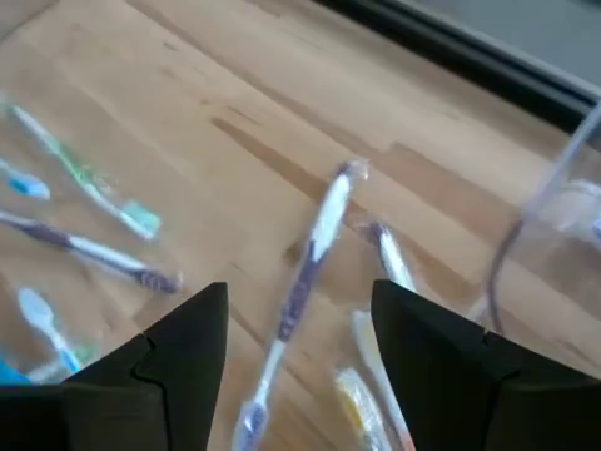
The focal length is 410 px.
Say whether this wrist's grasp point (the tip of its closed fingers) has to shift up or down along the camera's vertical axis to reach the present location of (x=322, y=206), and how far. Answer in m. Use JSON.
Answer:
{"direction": "up", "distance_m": 0.031}

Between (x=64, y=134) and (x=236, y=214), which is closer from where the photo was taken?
(x=236, y=214)

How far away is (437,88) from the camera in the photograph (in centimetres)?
29.9

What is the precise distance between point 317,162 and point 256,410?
0.161 metres

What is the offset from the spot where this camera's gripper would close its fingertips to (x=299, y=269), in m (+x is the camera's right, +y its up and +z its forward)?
(-0.003, -0.009, 0.143)

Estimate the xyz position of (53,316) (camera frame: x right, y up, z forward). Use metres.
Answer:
(-0.160, -0.059, 0.249)

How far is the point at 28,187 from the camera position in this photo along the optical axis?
0.288m

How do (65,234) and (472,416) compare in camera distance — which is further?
(65,234)

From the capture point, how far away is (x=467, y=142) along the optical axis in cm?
28.0

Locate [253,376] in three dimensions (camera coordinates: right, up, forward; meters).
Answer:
(-0.027, -0.086, 0.230)

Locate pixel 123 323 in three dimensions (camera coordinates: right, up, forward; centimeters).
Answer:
(-11.1, -6.2, 24.6)

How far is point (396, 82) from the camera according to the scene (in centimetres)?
30.4

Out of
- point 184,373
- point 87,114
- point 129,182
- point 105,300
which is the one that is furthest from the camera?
point 87,114

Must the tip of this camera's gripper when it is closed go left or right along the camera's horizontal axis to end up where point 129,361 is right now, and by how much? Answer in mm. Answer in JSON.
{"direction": "left", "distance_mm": 29}

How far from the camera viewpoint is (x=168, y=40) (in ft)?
1.105

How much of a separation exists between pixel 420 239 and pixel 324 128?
103 mm

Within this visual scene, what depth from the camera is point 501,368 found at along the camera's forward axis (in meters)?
0.063

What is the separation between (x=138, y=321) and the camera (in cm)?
24.6

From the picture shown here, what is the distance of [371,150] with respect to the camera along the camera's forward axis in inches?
11.12

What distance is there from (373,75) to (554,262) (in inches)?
6.83

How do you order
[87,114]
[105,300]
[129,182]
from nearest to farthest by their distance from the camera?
[105,300], [129,182], [87,114]

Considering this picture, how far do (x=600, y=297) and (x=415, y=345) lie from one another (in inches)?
8.11

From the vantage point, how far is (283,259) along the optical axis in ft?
0.840

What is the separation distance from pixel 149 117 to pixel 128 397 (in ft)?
0.977

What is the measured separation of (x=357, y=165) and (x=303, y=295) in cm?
9.6

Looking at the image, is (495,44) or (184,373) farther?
(495,44)

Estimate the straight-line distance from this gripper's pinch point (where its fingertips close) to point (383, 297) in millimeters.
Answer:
21
